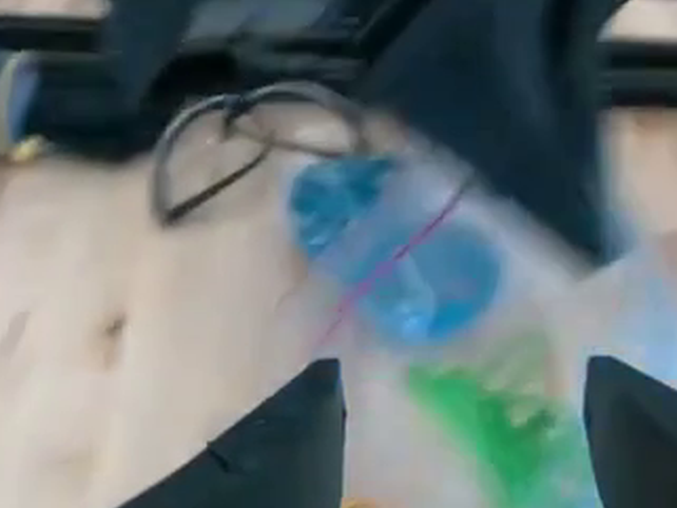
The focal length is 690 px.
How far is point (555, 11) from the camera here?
0.166m

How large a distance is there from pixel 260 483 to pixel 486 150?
127 mm

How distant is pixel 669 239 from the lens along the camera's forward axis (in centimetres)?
43.2

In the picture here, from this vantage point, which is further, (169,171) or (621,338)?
(169,171)

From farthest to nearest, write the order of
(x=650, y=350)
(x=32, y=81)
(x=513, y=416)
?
(x=32, y=81)
(x=650, y=350)
(x=513, y=416)

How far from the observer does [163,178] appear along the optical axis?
1.467ft

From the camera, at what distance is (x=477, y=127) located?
0.569 feet

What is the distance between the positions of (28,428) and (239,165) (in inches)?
8.18

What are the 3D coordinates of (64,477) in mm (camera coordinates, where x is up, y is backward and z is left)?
(-101, -319, 123)

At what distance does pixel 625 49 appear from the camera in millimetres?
553

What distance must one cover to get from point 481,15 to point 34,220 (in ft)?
1.136

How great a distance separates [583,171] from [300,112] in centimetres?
36.4

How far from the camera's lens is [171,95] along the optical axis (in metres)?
0.480

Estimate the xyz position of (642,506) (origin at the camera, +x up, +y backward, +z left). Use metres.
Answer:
(-0.032, -0.081, -0.038)

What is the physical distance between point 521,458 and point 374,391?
0.081m

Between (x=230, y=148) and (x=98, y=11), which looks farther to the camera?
(x=98, y=11)

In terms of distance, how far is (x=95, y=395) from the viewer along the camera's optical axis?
0.348 meters

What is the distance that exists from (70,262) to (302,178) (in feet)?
0.459

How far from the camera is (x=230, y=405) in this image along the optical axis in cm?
34.5

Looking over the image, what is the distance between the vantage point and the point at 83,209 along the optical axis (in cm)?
43.6

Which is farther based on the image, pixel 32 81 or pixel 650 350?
pixel 32 81

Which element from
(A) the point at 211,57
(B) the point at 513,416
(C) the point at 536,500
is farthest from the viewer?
(A) the point at 211,57

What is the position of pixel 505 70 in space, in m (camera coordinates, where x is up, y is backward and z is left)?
(0.044, -0.162, -0.040)
